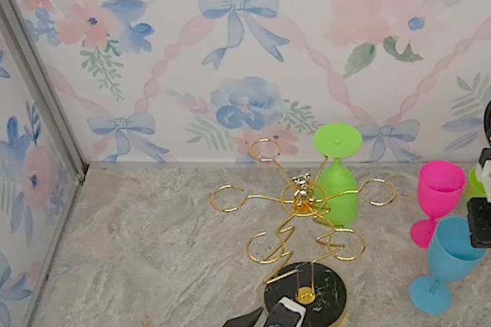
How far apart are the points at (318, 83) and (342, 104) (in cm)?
7.5
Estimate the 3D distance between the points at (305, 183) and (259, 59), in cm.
41.4
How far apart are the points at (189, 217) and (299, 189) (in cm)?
44.8
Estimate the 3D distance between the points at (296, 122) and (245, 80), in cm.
14.9
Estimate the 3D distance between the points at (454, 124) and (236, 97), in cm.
46.5
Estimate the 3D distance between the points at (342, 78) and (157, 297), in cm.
55.6
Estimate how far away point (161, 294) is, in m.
1.029
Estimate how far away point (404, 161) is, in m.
1.269
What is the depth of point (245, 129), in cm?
119.7
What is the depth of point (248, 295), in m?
1.030
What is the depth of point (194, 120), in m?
1.175
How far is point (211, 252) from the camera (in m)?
1.088
